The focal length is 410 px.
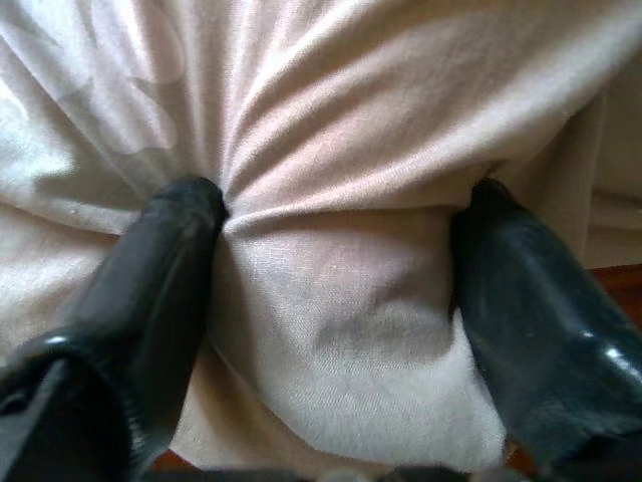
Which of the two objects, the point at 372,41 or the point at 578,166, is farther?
the point at 578,166

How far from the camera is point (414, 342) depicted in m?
0.079

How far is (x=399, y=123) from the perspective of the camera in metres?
0.064

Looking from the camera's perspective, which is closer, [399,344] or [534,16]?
[534,16]

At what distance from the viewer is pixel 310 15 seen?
0.063 meters

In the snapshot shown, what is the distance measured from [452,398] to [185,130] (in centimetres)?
7.5

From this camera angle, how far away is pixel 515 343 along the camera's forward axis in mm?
66

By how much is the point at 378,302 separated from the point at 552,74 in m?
0.047

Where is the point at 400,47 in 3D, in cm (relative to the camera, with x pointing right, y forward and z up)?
(1.3, 6.0, 2.9)

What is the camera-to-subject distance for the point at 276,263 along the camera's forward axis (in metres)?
0.078

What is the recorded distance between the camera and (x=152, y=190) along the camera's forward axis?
0.086 meters

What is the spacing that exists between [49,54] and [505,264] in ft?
0.305

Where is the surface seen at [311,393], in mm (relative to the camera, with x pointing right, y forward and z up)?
(-1, 77, -30)

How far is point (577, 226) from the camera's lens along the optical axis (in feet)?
0.307

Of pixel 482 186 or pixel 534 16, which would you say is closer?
pixel 534 16

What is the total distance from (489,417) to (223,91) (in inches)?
3.14

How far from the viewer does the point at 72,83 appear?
0.255 feet

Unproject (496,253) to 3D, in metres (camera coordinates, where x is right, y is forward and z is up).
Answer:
(0.032, 0.071, -0.003)

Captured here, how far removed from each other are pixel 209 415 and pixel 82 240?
0.154ft

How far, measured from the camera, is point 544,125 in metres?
0.061

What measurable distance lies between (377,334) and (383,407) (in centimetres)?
1.4
